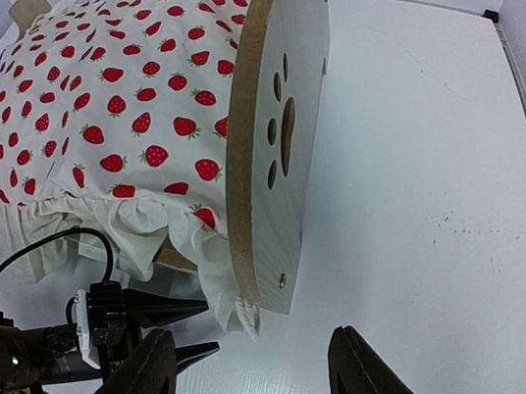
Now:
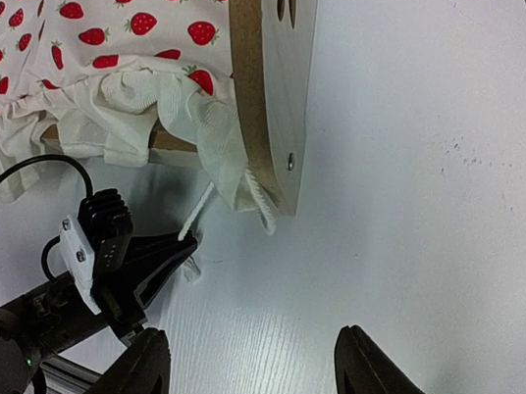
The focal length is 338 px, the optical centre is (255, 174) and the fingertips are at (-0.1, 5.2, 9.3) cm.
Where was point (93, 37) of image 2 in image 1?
[113, 164]
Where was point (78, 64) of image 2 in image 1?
[100, 191]
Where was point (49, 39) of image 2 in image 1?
[73, 160]
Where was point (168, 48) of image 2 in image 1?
[178, 181]
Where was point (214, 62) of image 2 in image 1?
[217, 197]
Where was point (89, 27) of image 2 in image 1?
[109, 154]
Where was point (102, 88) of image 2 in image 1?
[119, 212]
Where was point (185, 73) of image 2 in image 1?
[192, 211]
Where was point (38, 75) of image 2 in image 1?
[62, 187]
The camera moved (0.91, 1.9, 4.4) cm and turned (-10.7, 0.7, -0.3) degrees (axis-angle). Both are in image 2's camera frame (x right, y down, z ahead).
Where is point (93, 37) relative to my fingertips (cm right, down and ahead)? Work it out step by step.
In image 1: (113, 164)
Lens distortion: too large to triangulate
Estimated depth ≈ 18.2 cm
Right of the camera ≈ -10.0 cm
Down from the camera ≈ -8.5 cm
Offset = (right, down, depth) − fingertips = (-10.0, -8.5, 18.2) − (-0.1, 5.2, 9.3) = (-9.9, -13.7, 8.9) cm
Between the fingers? no
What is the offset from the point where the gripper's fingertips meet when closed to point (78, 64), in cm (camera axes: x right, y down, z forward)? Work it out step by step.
In image 1: (100, 191)
Lens distortion: too large to triangulate
Estimated depth ≈ 17.7 cm
Right of the camera ≈ -10.6 cm
Down from the camera ≈ -6.6 cm
Offset = (right, down, depth) − fingertips = (-10.6, -6.6, 17.7) − (-0.1, 5.2, 9.3) = (-10.5, -11.8, 8.4) cm
Between the fingers? no
